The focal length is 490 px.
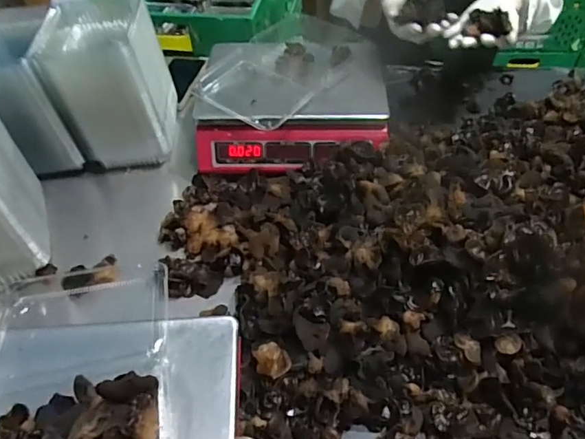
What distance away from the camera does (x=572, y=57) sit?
5.514ft

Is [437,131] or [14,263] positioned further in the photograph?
[437,131]

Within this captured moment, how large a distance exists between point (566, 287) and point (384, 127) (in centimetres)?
36.4

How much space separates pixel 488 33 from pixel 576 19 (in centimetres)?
115.0

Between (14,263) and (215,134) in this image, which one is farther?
(215,134)

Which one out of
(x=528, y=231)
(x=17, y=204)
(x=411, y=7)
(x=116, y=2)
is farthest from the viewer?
(x=116, y=2)

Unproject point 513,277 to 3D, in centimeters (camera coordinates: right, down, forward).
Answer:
(23.3, 6.1, 50.0)

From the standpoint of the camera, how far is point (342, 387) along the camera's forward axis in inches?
20.42

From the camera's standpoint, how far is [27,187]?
2.204 ft

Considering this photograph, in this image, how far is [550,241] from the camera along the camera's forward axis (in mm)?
471

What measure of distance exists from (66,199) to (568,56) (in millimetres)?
1687

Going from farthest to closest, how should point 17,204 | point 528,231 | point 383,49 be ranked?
point 383,49 > point 17,204 > point 528,231

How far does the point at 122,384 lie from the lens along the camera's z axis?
16.27 inches

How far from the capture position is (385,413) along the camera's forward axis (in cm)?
52.0

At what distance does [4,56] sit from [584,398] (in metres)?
0.947

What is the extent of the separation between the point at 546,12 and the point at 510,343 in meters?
0.668

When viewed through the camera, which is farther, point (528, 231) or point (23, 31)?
point (23, 31)

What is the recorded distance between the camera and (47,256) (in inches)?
25.83

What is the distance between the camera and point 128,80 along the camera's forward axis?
701 millimetres

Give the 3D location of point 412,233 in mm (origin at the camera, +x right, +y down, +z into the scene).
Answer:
(139, 16, 555)

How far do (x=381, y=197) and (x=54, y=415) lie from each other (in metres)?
0.438

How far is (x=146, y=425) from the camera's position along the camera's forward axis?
39.4 centimetres

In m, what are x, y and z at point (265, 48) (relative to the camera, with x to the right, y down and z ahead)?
(-0.046, -0.287, 0.819)
